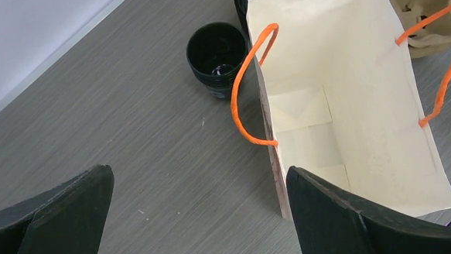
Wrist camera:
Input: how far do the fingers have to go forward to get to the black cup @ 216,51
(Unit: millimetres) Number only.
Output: 336
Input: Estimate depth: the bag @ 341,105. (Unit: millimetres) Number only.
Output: 435
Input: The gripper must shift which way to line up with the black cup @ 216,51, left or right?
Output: right
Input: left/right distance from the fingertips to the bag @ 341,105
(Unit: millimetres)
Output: right 200
